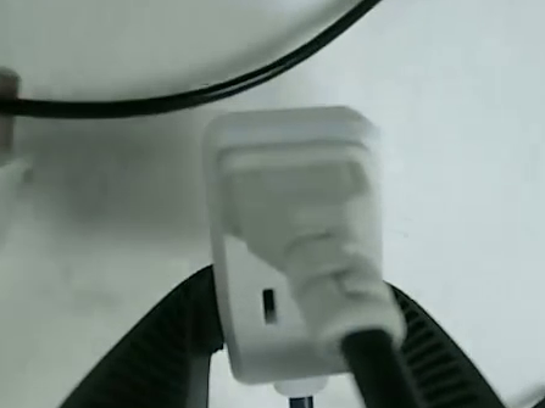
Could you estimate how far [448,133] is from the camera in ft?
0.52

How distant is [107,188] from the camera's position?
0.435ft

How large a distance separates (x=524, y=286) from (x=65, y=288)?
0.14 m

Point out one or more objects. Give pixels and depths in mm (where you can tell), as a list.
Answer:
- white socket (252,319): 109 mm
- black wire (223,88)

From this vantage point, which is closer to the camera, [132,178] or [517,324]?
[132,178]

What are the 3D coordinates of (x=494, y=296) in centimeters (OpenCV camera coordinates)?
(7.0, 2.9, 17.1)

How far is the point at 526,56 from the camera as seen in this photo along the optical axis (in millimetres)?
162

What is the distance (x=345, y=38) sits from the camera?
14.4cm

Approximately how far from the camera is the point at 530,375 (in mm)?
179

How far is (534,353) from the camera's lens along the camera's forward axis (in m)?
0.18

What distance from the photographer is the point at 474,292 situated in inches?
6.62

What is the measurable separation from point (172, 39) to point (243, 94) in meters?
0.02

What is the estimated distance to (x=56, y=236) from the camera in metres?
0.13

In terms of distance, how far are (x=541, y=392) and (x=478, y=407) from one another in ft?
0.38

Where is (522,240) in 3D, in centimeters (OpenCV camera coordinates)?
(7.9, 1.2, 17.1)

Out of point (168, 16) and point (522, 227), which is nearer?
point (168, 16)

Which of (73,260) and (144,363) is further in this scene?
(73,260)

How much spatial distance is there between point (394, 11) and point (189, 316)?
0.313ft
